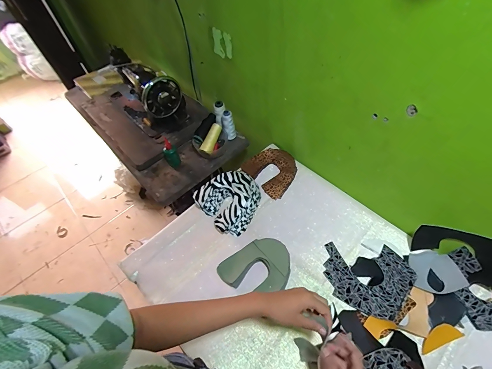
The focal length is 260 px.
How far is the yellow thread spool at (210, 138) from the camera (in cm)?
91.9
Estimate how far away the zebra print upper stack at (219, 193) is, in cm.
78.6
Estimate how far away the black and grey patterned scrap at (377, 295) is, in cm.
64.7
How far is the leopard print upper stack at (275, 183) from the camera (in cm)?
86.2
